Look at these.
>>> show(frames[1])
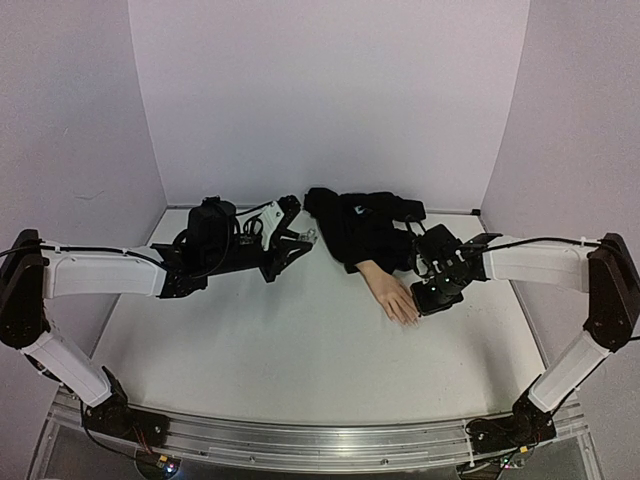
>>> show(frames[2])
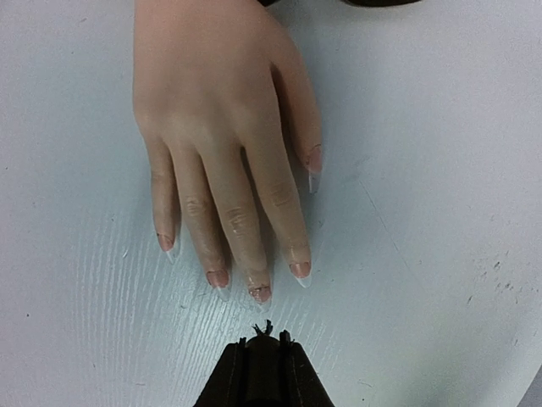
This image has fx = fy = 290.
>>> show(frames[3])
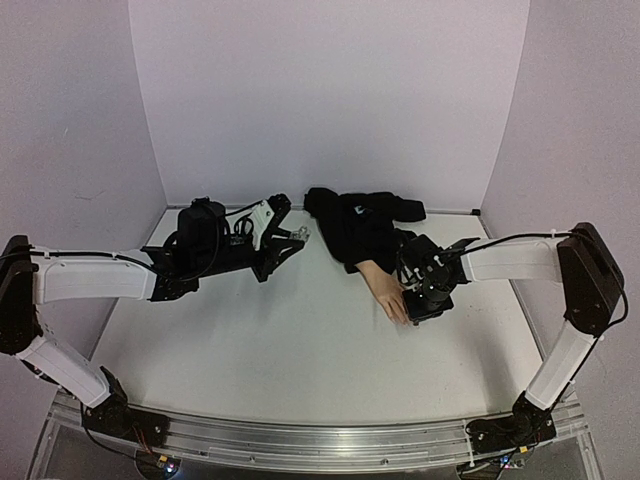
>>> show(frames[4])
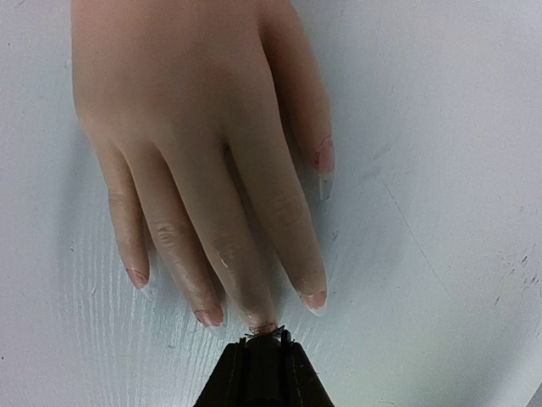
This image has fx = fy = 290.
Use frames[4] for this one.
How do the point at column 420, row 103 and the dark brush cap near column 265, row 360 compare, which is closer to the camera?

Pretty sure it's the dark brush cap near column 265, row 360.

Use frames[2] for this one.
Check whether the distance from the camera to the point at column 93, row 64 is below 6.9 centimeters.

no

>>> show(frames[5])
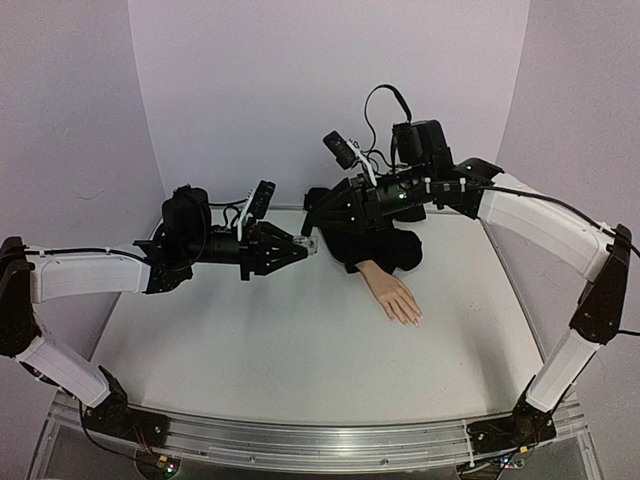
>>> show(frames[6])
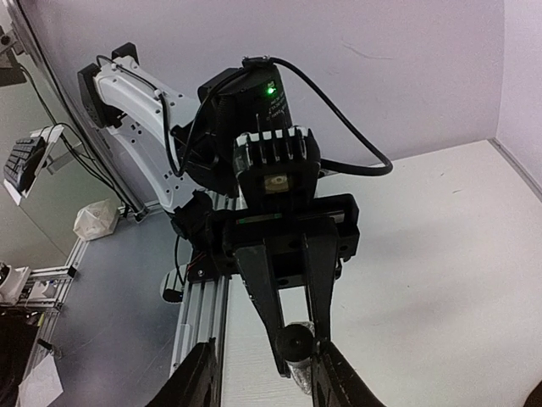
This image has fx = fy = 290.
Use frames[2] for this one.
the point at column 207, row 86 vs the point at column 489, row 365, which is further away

The point at column 489, row 365 is farther.

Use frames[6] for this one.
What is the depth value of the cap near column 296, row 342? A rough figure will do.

Looks like 13 centimeters.

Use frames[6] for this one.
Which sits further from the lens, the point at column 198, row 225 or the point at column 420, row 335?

The more distant is the point at column 198, row 225.

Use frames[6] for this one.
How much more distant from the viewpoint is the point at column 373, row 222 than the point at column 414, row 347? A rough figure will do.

I'd say 20 centimeters.

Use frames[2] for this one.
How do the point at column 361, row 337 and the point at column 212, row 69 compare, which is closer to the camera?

The point at column 212, row 69 sits closer.

